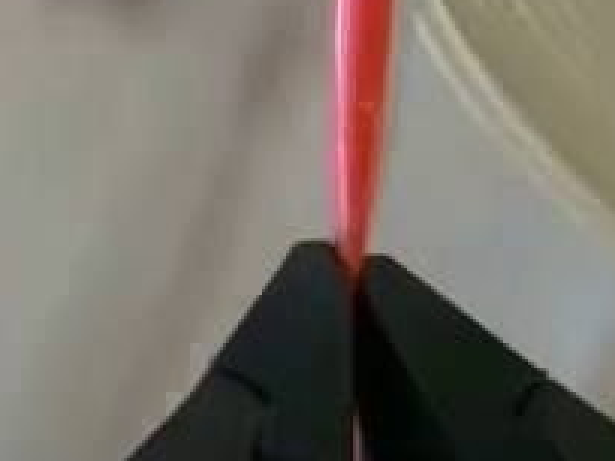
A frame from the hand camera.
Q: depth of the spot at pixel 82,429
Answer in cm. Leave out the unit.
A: 24.8
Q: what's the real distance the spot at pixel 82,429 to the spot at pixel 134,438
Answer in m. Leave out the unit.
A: 0.013
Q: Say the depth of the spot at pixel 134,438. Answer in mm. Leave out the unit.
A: 247
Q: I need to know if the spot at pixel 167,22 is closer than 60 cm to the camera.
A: yes
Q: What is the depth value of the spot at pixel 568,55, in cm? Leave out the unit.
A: 25.3
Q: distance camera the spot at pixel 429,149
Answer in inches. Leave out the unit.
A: 10.0
